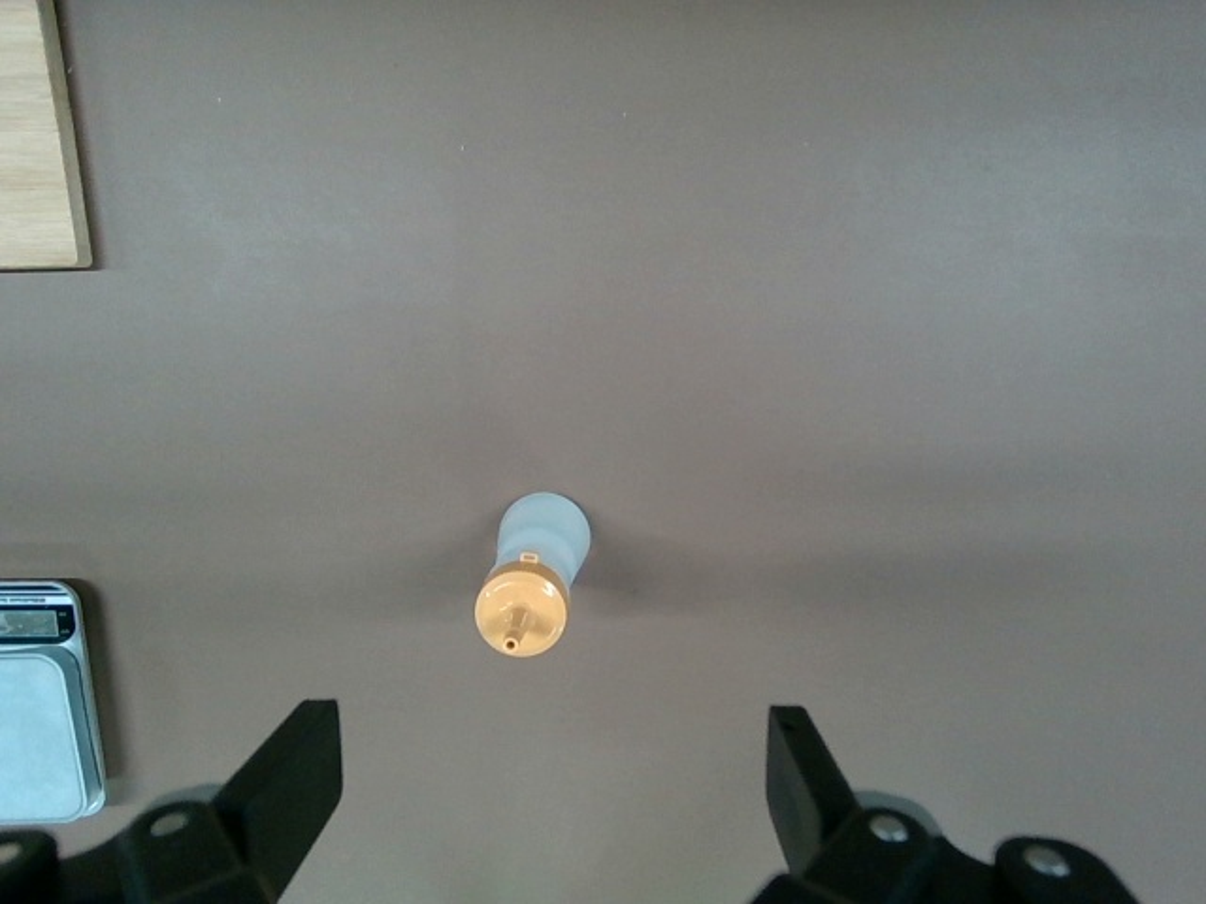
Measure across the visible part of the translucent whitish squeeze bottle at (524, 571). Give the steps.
Real size ≈ 4.7 cm
Edge pixels: (496, 563), (570, 586)
Apparent size = sqrt((570 - 496)^2 + (586 - 563)^2) = 77 px
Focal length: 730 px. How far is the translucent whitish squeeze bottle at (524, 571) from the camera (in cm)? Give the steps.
Depth = focal length * real size / apparent size = 730 * 4.7 / 77 = 44.6 cm
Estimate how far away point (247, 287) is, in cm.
54.0
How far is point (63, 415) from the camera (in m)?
0.561
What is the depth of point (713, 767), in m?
0.607
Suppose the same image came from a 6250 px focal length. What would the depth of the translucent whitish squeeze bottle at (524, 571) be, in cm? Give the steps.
Depth = focal length * real size / apparent size = 6250 * 4.7 / 77 = 381.5 cm
